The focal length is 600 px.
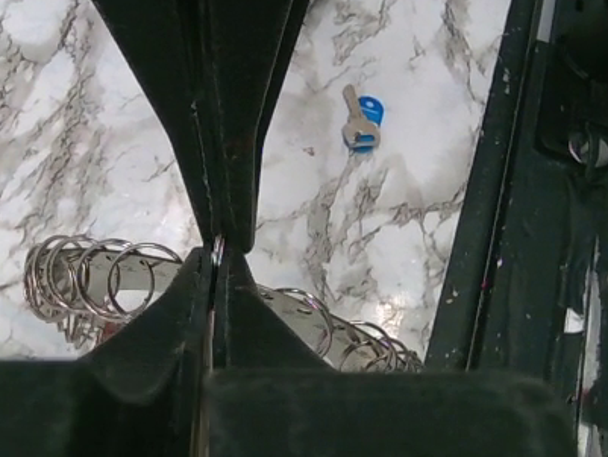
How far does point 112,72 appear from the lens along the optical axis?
40.2cm

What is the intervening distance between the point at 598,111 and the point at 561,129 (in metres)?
0.035

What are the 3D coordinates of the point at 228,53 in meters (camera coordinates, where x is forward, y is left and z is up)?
(0.104, 0.014, 0.031)

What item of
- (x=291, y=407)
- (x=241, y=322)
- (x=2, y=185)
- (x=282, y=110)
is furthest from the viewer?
(x=282, y=110)

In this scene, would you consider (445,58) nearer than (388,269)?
No

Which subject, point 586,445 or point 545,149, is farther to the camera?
point 545,149

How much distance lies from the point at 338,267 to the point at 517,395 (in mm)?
339

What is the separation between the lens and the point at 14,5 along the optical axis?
411 millimetres

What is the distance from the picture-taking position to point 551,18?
0.502m

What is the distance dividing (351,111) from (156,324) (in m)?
0.345

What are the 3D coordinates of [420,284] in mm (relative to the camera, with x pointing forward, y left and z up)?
(378, -71, -34)

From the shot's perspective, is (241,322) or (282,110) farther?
(282,110)

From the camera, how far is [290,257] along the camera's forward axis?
370 mm

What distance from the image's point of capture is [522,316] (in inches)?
15.15

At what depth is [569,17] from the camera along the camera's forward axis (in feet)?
1.619

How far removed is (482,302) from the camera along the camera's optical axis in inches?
15.17

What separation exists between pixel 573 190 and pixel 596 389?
0.135 meters

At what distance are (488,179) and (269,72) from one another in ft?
1.128

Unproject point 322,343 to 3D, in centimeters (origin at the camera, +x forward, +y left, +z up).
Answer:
(34.7, -1.0, -6.5)

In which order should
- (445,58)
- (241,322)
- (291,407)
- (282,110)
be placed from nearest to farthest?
1. (291,407)
2. (241,322)
3. (282,110)
4. (445,58)

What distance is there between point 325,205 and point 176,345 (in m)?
0.306

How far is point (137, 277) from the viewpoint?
0.343 m

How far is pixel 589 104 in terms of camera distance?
457mm
